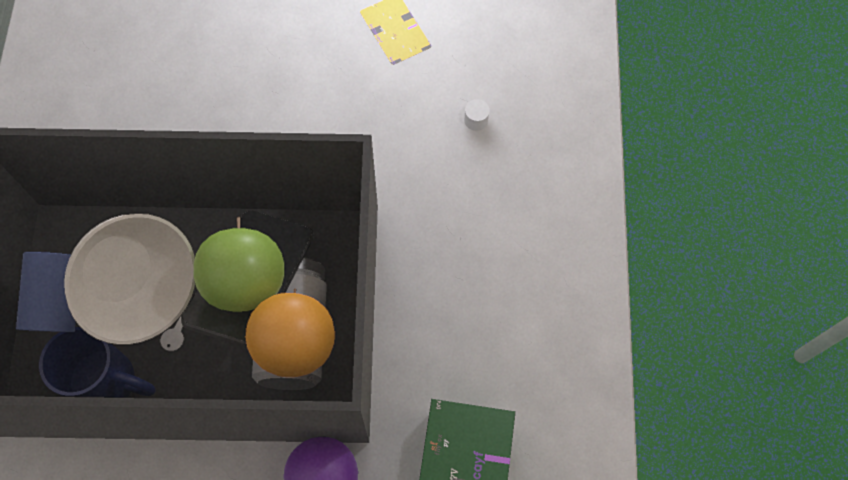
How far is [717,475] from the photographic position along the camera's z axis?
176.8 centimetres

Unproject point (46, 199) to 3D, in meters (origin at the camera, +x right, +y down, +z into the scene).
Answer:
(-0.409, -0.044, 1.011)

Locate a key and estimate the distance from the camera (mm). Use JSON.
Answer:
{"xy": [173, 338], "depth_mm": 970}

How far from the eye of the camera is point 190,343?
972mm

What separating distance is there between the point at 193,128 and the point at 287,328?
36.9 cm

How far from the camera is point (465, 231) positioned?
1024mm

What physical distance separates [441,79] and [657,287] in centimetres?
97.1

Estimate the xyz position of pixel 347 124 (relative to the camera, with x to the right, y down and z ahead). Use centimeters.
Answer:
(-8.8, -13.3, 107.0)

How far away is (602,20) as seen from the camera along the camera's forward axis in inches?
44.30

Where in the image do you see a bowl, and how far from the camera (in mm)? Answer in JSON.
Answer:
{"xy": [130, 278], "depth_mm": 870}

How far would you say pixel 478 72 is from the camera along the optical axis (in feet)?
3.600

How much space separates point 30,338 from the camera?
3.188 ft

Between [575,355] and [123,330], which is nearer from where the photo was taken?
[123,330]

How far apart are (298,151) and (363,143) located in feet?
0.223

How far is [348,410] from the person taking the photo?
0.781m

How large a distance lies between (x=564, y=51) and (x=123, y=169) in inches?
20.57

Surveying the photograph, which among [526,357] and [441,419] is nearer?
[441,419]

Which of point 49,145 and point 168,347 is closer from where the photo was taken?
point 49,145

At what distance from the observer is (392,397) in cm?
95.7
